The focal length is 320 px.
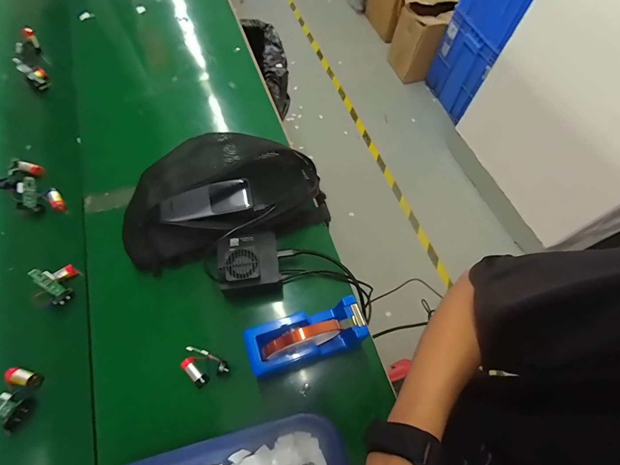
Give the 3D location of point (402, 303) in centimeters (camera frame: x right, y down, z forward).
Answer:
(33.7, 26.4, 118.7)

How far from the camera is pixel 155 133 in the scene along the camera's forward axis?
3.597 ft

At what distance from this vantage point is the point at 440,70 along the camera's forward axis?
1.633 meters

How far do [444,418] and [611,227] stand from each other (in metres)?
1.517

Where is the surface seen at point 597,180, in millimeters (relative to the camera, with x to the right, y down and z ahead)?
(1053, -187, 1232)

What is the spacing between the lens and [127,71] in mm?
1006

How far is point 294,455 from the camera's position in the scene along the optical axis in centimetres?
33.6

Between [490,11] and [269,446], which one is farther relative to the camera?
[490,11]

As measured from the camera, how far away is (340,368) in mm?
393

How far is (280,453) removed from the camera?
33.7 cm

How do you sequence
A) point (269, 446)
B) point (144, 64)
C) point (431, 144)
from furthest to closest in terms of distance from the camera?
point (431, 144), point (144, 64), point (269, 446)

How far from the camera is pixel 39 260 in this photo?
46.4 cm

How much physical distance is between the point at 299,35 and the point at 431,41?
0.750 meters

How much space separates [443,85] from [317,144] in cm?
71.6

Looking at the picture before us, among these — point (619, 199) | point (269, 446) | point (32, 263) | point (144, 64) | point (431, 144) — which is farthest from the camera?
point (431, 144)

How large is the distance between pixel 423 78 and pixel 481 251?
936 mm

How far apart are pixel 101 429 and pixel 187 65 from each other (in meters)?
1.087

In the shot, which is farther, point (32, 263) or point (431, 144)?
point (431, 144)

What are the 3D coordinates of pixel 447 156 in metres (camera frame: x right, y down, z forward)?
(0.628, -0.344, 1.516)

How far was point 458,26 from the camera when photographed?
1.471m

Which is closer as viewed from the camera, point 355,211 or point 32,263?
point 32,263

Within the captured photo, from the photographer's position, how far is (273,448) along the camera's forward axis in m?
0.339

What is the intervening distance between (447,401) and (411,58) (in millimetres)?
1746
